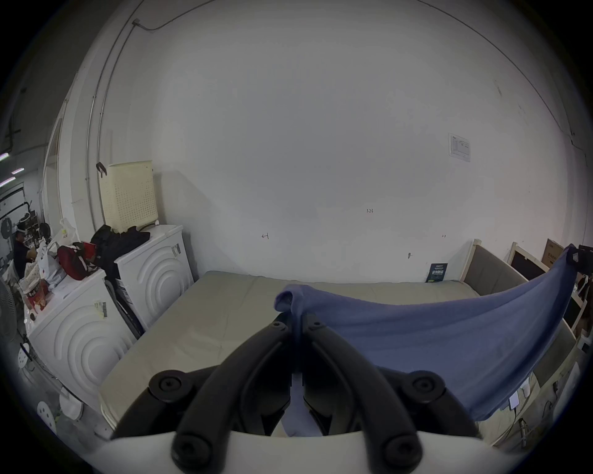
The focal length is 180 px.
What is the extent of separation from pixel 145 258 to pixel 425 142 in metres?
1.78

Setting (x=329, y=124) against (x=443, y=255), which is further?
(x=443, y=255)

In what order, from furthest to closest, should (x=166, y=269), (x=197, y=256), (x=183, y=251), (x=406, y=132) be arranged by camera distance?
(x=197, y=256) > (x=183, y=251) > (x=166, y=269) > (x=406, y=132)

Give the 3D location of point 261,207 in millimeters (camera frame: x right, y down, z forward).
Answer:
(-221, -187, 1064)

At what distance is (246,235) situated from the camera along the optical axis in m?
1.14

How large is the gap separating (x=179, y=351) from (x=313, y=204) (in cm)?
102.5

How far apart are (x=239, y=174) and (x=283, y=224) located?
1.375ft

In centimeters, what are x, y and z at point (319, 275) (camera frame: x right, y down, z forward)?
(15.7, 26.0, 117.2)

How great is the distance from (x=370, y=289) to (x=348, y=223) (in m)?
0.44

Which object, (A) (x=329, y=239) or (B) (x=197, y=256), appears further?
(B) (x=197, y=256)

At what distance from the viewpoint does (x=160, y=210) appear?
46.10 inches

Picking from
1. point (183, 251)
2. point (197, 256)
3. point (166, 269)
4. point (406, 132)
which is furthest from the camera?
point (197, 256)

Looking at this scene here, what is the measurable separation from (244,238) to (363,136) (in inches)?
38.89

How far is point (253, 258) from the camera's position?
3.910 ft

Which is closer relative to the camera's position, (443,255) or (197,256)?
(443,255)

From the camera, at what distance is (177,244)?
101.9 centimetres

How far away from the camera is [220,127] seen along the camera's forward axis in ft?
2.98

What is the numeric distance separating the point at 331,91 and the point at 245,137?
58.3 cm

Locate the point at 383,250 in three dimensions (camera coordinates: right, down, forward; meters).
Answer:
(0.569, 0.084, 1.058)

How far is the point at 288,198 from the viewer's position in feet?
3.36

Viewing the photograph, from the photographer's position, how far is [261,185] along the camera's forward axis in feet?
3.34

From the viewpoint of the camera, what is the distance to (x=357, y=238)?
1.05 meters

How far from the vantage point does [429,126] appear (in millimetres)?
742
